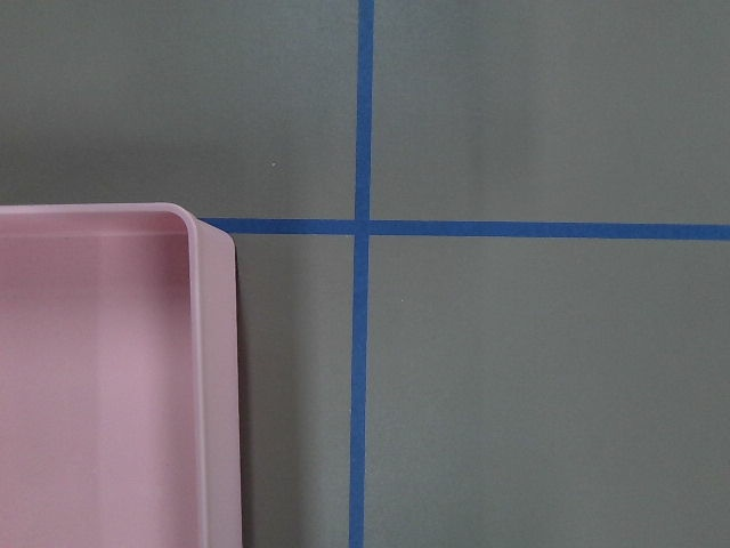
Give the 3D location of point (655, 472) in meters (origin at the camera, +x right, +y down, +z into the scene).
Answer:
(0.199, 0.137, 0.362)

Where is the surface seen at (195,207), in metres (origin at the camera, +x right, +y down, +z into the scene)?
(-0.116, -0.044, 0.359)

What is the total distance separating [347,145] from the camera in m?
0.356

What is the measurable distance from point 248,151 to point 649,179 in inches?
10.66

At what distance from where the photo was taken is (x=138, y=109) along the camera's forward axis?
0.357 meters

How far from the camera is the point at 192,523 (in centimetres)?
36.5

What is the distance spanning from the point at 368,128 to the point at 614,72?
167mm

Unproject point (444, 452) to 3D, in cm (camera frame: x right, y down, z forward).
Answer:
(5.4, 12.4, 36.4)

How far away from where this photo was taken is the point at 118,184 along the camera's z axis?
1.180ft

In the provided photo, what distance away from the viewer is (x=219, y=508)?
29.3 centimetres

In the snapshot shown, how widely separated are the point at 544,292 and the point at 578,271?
0.027 meters

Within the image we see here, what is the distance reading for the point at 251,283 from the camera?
361 millimetres

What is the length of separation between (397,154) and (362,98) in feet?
0.145

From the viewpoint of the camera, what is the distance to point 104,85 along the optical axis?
35.7 centimetres

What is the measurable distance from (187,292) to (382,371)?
0.144m

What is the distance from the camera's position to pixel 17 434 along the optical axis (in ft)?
1.197

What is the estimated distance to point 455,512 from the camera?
14.39 inches

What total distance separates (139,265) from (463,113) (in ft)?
0.795
